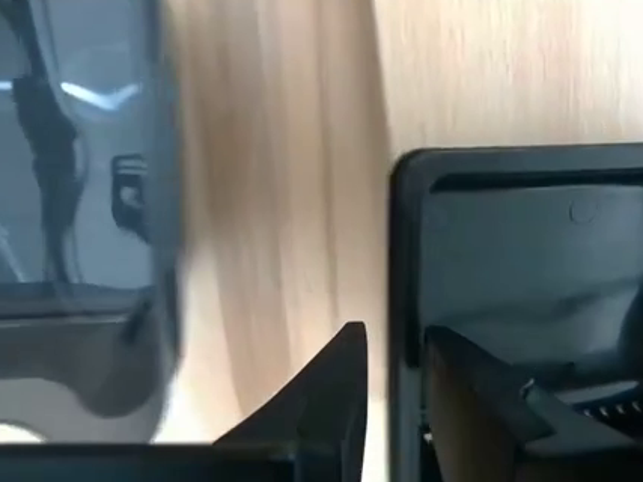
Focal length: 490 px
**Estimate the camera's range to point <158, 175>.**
19.8 centimeters

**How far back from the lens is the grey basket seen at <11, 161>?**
18.1 centimeters

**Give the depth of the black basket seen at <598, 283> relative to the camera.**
19.6 centimeters

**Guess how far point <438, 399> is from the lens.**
9.4 centimeters

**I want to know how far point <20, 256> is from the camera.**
18.6 centimeters

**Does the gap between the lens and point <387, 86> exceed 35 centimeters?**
no

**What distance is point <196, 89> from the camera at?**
20.3 centimeters

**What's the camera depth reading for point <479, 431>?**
7.3 centimeters

